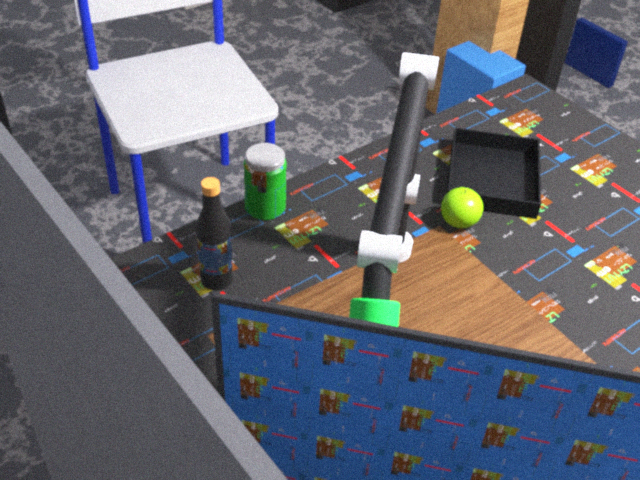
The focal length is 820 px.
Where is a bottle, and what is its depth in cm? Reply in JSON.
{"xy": [214, 239], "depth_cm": 142.0}
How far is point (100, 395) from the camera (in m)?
0.933
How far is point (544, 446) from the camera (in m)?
0.937
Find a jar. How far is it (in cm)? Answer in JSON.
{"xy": [265, 181], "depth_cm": 157.7}
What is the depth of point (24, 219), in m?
0.879
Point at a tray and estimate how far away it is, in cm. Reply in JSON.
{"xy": [497, 171], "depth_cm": 179.4}
